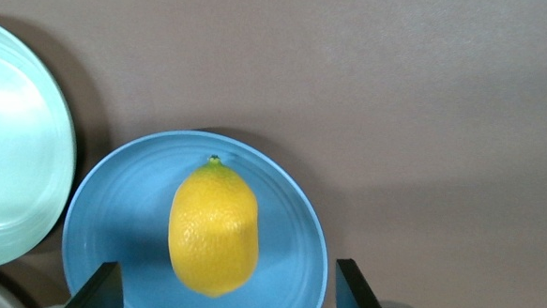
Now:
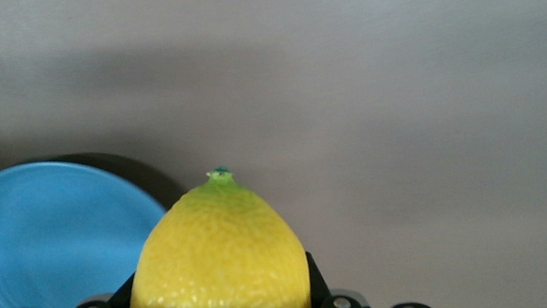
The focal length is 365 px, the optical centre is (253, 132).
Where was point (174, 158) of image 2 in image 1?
[303, 130]
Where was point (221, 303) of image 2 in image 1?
moved
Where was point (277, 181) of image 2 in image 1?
[415, 151]
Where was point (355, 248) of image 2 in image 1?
[508, 227]
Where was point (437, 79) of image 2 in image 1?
out of view
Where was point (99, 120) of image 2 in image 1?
[226, 94]
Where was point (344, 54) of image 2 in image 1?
[485, 6]
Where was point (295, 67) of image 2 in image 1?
[432, 23]
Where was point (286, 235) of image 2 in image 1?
moved
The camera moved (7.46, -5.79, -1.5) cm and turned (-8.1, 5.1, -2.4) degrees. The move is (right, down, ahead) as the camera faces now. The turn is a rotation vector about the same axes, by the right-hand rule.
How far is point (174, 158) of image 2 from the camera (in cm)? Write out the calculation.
Same point in image 1: (303, 130)
Lens distortion: small
Without the rotation = (303, 130) rotated by (8.1, -5.1, 2.4) degrees = (272, 80)
Parallax in x = 272 − 174 = 98 px
Pixels from centre = 272 − 253 = 19 px
Depth = (focal length × move right − pixels from centre × move ahead) ÷ parallax = (365 × 7.46 − 19 × (-1.5)) ÷ 98 = (2722.9 − (-28.5)) ÷ 98 = 2751.4 ÷ 98 = 28.1 cm
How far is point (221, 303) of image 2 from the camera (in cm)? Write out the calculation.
Same point in image 1: it moved, so can't triangulate
Depth by eye ≈ 9.9 cm
